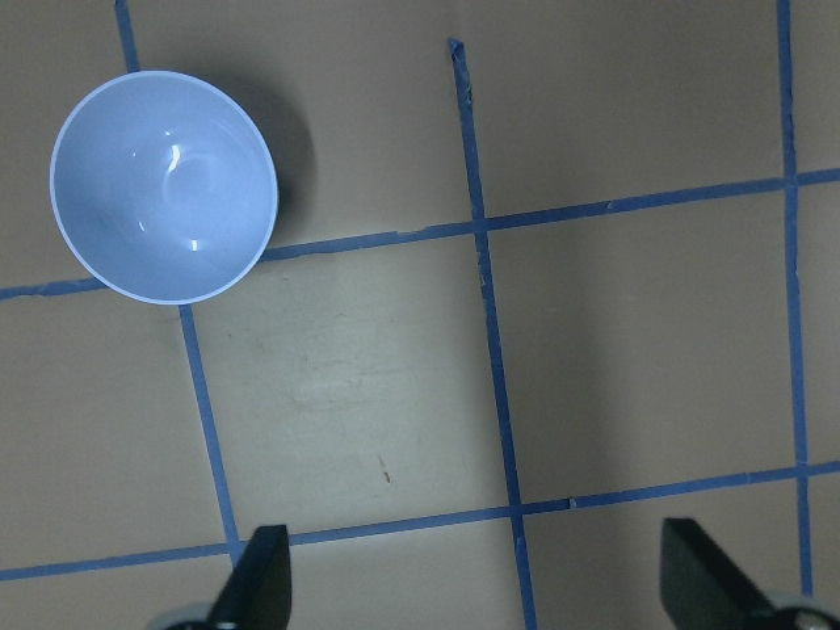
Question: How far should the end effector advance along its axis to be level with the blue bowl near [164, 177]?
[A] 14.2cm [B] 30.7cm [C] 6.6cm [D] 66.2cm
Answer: B

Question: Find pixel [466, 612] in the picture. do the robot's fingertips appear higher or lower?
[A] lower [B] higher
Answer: B

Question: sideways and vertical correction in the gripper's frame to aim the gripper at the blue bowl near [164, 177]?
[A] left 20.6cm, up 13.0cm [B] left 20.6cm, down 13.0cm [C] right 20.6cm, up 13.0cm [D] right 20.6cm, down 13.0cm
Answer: A

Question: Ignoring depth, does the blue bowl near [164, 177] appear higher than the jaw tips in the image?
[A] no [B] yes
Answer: B

